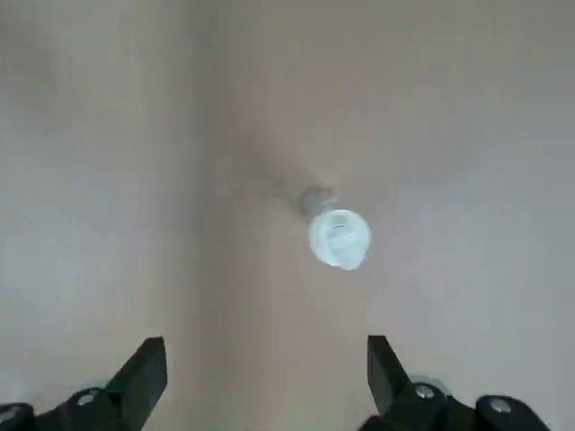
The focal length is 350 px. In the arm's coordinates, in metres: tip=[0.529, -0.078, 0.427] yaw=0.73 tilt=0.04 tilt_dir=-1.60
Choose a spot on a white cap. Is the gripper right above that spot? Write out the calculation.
White cap: at (338, 233)
Going straight down, the gripper lands at: (291, 213)
Offset right in the image ≈ 0.050 m
Offset up in the image ≈ 0.012 m (measured in the arm's xy plane; from this camera angle, the point appears below the landing spot)
Image right, in the arm's axes = (cos(yaw), sin(yaw)) = (cos(0.73), sin(0.73)) = (0.745, 0.667)
Image up, in the arm's axes = (-sin(yaw), cos(yaw)) = (-0.667, 0.745)
Move = offset right × image right + offset up × image up = 0.050 × (0.745, 0.667) + 0.012 × (-0.667, 0.745) = (0.029, 0.042) m
New position = tip + move = (0.529, -0.078) + (0.029, 0.042) = (0.558, -0.036) m
Length of the move = √(0.029² + 0.042²) = 0.051 m
Lined up (within 0.02 m)? 0.051 ≥ 0.02, so no
